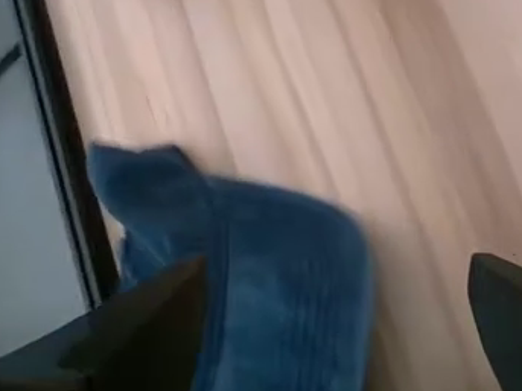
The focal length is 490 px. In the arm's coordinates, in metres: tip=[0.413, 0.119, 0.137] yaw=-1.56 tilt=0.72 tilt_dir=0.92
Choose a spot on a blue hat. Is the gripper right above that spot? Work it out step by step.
Blue hat: pixel (279, 384)
Spot straight below the gripper: (497, 251)
Offset right in the picture ~ -0.098 m
Offset up in the picture ~ -0.066 m
Picture right, in the arm's axes = (cos(yaw), sin(yaw)) = (cos(-1.56), sin(-1.56)) = (0.011, -1.000)
Picture up, in the arm's axes = (-sin(yaw), cos(yaw)) = (1.000, 0.011)
Move = offset right * picture right + offset up * picture up = -0.098 * (0.011, -1.000) + (-0.066) * (1.000, 0.011) = (-0.067, 0.097) m
Goal = tip + move = (0.413, 0.119) + (-0.067, 0.097) = (0.346, 0.216) m
Distance to move = sqrt((-0.067)**2 + 0.097**2) = 0.118 m
Lined up (within 0.02 m)? 0.118 >= 0.02, so no
